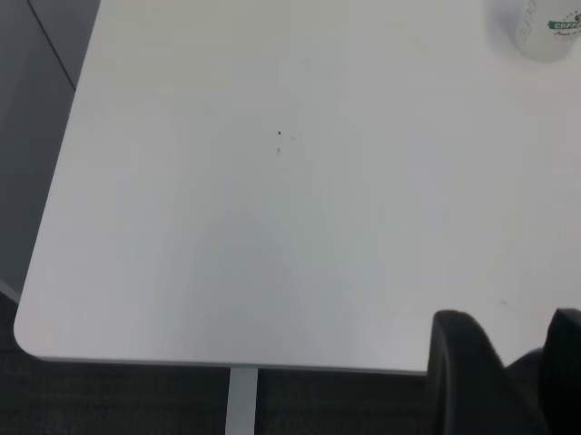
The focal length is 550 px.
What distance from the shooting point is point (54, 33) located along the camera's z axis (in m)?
0.968

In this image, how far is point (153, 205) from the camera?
0.523m

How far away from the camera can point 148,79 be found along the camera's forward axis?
58.9 centimetres

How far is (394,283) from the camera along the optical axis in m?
0.487

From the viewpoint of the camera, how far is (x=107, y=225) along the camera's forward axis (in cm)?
51.5

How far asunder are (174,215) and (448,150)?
271 mm

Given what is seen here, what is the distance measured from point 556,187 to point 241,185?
29.7 cm

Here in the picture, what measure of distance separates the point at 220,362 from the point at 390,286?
0.522 feet

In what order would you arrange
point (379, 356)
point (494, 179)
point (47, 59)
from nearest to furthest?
point (379, 356)
point (494, 179)
point (47, 59)

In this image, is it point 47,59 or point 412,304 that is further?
point 47,59

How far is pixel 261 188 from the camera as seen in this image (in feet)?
1.736

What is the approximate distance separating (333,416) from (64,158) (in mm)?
806

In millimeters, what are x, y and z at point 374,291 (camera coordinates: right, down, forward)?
(68, 59, 483)

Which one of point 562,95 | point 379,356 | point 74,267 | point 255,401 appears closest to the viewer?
point 379,356

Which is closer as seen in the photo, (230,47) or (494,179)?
(494,179)

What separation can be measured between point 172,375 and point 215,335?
2.522 ft

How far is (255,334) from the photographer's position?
1.535ft

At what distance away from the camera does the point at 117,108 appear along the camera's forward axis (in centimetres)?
57.2

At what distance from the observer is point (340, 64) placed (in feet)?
1.953

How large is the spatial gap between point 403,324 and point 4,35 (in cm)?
73.5

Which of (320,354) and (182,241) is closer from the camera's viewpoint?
(320,354)

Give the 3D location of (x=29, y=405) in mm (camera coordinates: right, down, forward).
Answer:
(-549, 375, 1156)

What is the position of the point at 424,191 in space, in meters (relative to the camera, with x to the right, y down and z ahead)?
(0.121, -0.031, 0.526)
